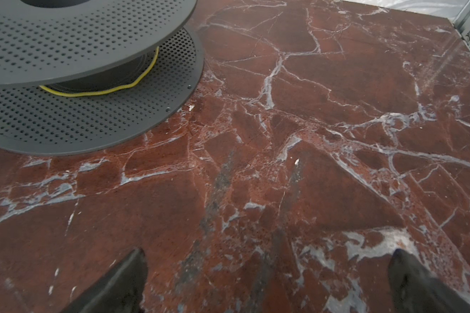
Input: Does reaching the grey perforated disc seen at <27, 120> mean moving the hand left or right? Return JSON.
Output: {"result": "left"}
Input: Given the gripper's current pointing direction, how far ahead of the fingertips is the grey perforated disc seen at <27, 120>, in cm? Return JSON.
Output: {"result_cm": 10.7}
